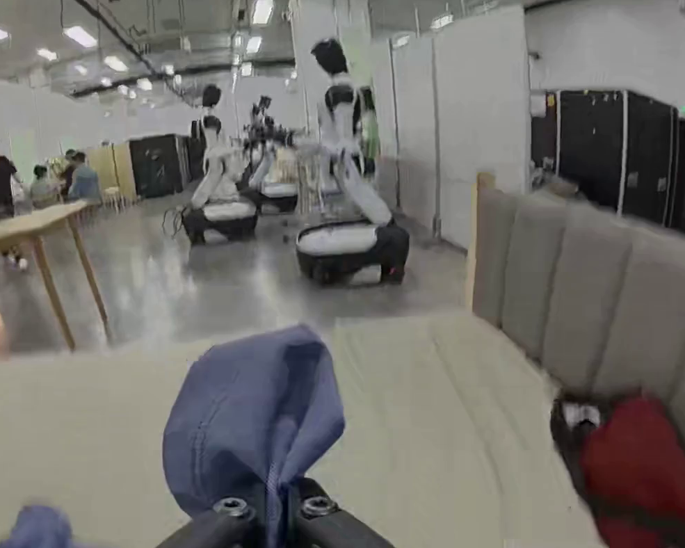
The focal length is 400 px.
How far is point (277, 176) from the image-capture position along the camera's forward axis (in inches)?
192.23

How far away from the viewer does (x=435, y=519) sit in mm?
442

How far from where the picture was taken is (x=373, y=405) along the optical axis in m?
0.684

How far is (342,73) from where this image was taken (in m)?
2.211

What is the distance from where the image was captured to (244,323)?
2081 mm

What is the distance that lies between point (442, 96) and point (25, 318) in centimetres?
363.1

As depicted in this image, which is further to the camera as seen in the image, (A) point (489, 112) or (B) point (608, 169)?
(B) point (608, 169)

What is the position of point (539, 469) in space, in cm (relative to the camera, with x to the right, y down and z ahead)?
(30.8, 27.9, 50.4)

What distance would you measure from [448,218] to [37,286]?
3.770 meters

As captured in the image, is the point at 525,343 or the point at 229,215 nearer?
the point at 525,343

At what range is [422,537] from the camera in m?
0.414

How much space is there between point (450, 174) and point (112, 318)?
105.67 inches

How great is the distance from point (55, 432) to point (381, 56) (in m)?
4.311

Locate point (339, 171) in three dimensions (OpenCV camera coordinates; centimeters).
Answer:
(-0.6, -62.8, 237.7)

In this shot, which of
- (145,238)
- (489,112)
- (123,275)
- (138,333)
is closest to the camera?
(138,333)

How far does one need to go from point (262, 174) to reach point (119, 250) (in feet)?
6.393

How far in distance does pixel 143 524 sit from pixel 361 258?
2.033 m

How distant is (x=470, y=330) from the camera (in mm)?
923

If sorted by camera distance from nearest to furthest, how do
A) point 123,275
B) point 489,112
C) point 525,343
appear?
1. point 525,343
2. point 489,112
3. point 123,275

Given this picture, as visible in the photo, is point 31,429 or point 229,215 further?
point 229,215

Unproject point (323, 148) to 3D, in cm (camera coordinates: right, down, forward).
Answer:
(-9.0, -70.3, 214.6)

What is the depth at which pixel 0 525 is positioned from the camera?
0.346 metres

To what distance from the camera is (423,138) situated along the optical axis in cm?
329.8
